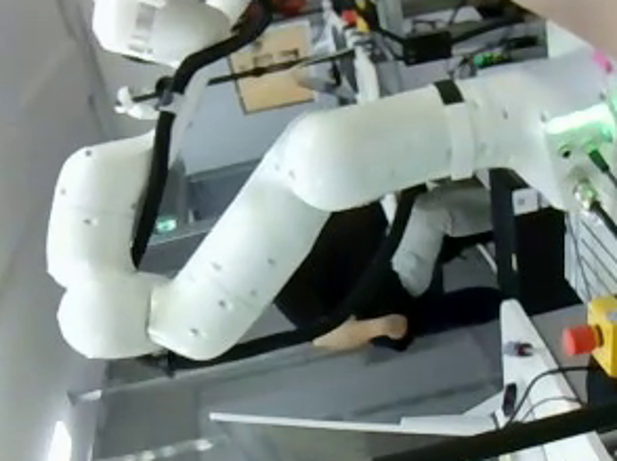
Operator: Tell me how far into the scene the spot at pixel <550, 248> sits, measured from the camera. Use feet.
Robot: Depth: 7.8 feet.
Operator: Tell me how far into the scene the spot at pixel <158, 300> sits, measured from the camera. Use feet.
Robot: Depth: 3.0 feet.
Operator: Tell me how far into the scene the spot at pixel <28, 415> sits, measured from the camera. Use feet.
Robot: Depth: 10.9 feet.
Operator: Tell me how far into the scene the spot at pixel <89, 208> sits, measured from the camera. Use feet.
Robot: Depth: 3.1 feet.
